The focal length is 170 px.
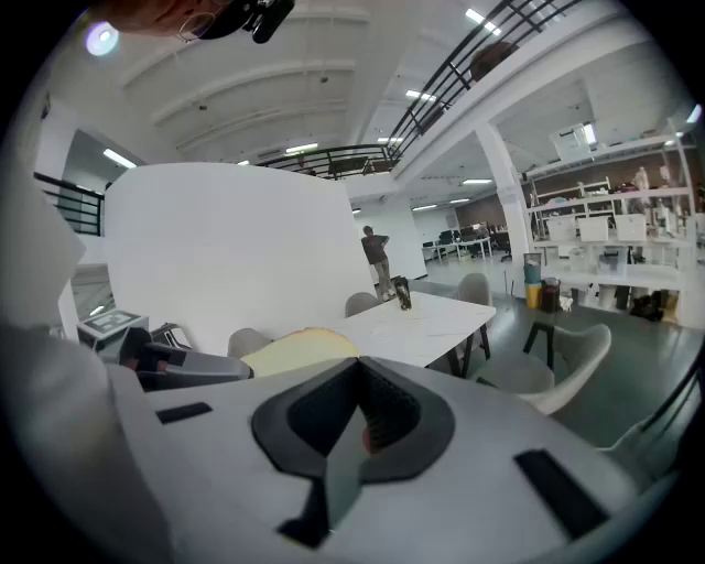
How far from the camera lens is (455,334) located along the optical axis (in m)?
0.605

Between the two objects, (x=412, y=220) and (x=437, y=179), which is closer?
(x=437, y=179)

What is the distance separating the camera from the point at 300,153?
3295 millimetres

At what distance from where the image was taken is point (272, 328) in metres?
1.801

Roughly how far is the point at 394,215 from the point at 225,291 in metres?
4.403

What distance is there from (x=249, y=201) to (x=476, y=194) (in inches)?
233.08

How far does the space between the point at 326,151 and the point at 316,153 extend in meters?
0.240

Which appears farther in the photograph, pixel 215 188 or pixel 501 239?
pixel 501 239

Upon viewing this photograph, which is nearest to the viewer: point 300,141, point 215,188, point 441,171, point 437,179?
point 215,188

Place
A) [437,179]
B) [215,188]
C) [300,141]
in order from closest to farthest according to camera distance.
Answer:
[215,188] < [437,179] < [300,141]

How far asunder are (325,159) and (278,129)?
204.3 cm

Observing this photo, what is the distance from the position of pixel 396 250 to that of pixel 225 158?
638.4cm

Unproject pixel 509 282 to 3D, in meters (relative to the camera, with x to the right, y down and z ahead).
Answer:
(2.869, 0.104, 2.436)

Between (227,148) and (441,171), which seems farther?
(227,148)

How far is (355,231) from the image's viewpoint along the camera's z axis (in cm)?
197.1

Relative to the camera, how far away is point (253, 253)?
1681 millimetres

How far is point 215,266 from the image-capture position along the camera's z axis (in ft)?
5.146

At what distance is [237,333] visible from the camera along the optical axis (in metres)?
1.397

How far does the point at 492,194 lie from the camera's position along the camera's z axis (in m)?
3.674

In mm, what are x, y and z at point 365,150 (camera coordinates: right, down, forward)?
(245, -3131, 3524)

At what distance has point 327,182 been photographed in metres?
1.848

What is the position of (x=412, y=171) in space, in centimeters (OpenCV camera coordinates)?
(114.7, -212.0, 290.9)

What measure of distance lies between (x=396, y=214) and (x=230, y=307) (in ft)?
14.720
